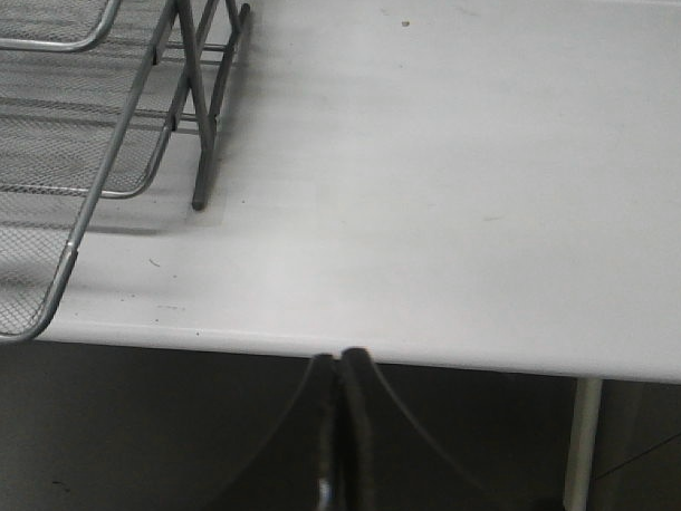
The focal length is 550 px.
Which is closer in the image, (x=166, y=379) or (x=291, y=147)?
(x=291, y=147)

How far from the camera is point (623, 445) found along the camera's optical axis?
0.82 metres

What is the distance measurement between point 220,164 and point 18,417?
0.83 m

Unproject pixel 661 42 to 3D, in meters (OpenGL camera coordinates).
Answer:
(0.347, 0.230, -0.598)

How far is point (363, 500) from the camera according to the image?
0.222 ft

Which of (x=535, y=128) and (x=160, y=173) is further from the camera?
(x=535, y=128)

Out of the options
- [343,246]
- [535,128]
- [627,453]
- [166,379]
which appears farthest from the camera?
[166,379]

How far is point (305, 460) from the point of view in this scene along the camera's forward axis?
0.244ft

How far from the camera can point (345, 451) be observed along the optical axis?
0.10 m

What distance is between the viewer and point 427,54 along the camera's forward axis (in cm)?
57.8

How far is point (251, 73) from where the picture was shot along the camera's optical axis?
0.55 m

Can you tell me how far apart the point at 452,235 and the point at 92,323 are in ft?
0.93

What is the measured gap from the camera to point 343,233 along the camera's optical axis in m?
0.45

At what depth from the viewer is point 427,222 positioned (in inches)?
17.93

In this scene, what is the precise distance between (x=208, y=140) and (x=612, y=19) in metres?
0.47

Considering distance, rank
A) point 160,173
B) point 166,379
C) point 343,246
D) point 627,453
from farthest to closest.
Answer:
point 166,379
point 627,453
point 160,173
point 343,246

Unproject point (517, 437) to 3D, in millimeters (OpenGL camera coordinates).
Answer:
(315, -324, -996)

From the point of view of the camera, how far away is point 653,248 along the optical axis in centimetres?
44.8

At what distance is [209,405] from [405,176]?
717 mm

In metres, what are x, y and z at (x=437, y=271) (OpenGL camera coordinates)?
(0.075, -0.013, -0.430)

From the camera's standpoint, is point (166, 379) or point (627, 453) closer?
point (627, 453)

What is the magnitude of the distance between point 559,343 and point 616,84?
0.31 m

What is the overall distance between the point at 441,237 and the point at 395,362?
0.11 m
